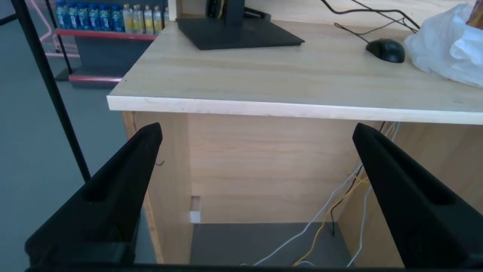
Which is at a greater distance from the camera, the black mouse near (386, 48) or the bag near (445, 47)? I think the black mouse.
